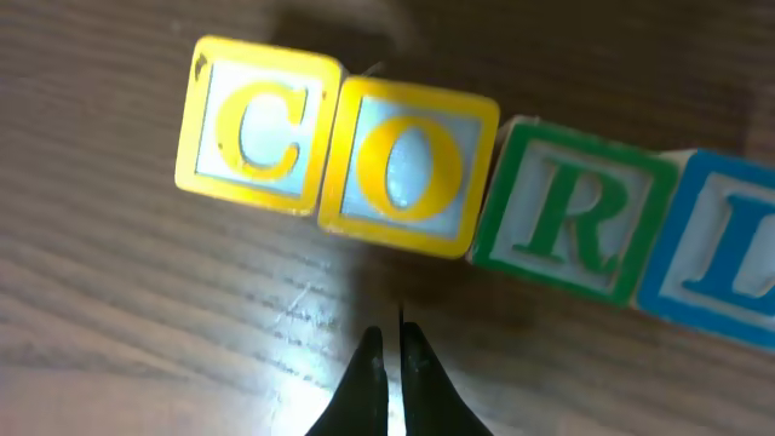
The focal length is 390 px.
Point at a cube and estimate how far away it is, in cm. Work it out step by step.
Pixel: (413, 141)
Opposite edges: (393, 246), (422, 86)
Apparent size = √((422 − 393)² + (246 − 86)²) = 163 px
Actual size ≈ 3.0 cm
Distance from the camera = focal length × actual size / apparent size = 390 × 3.0 / 163 = 7.2 cm
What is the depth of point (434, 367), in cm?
7.6
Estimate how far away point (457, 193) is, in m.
0.07
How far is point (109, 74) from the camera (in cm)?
10.9
